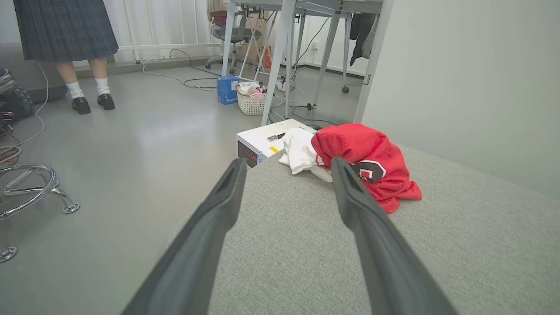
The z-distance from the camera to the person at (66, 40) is 3.6 feet.
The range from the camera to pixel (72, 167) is 3.2 feet.
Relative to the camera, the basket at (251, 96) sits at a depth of 4.8 feet.
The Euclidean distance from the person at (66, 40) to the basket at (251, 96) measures 3.5 feet.
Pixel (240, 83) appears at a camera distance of 5.3 feet.
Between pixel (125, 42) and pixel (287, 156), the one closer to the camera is pixel (287, 156).
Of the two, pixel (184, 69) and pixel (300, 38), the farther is pixel (184, 69).
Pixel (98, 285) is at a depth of 1.8 feet.
